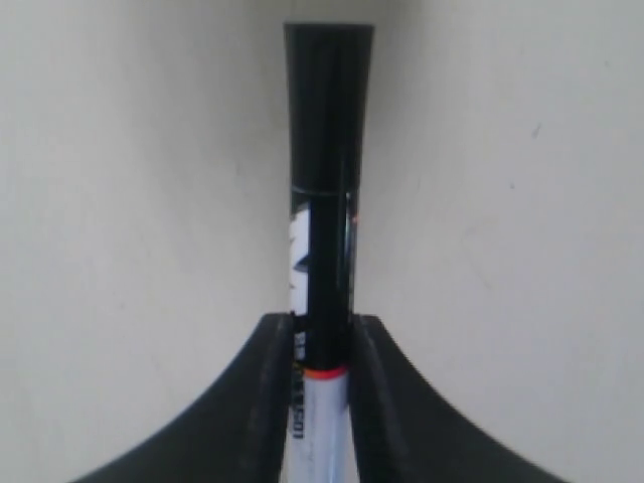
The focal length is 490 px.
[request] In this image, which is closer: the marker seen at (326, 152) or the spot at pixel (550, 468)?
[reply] The marker seen at (326, 152) is closer.
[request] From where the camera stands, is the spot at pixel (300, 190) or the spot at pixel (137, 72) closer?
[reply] It's the spot at pixel (300, 190).
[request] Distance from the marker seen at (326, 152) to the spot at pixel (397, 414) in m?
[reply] My estimate is 0.046 metres.
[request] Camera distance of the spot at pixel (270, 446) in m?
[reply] About 0.077 metres.
